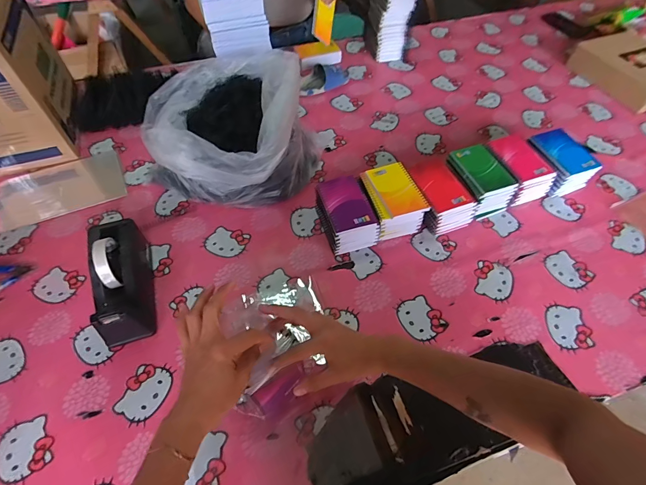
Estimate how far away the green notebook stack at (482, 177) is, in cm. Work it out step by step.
Edge pixels: (470, 146), (502, 209)
Actual span ≈ 15.5 cm
Span in pixels = √((502 - 470)² + (209 - 146)²) = 71 px
Focal length ≈ 360 px
Distance = focal length · actual span / span in pixels = 360 · 15.5 / 71 = 78.6 cm
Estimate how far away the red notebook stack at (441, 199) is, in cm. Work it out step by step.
Edge pixels: (433, 158), (456, 230)
Actual span ≈ 15.6 cm
Span in pixels = √((456 - 433)² + (230 - 158)²) = 76 px
Distance = focal length · actual span / span in pixels = 360 · 15.6 / 76 = 73.9 cm
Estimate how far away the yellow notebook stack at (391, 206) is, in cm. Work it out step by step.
Edge pixels: (387, 164), (408, 235)
Actual span ≈ 15.1 cm
Span in pixels = √((408 - 387)² + (235 - 164)²) = 74 px
Distance = focal length · actual span / span in pixels = 360 · 15.1 / 74 = 73.5 cm
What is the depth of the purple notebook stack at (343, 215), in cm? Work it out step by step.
Edge pixels: (336, 178), (358, 250)
Actual span ≈ 15.1 cm
Span in pixels = √((358 - 336)² + (250 - 178)²) = 75 px
Distance = focal length · actual span / span in pixels = 360 · 15.1 / 75 = 72.5 cm
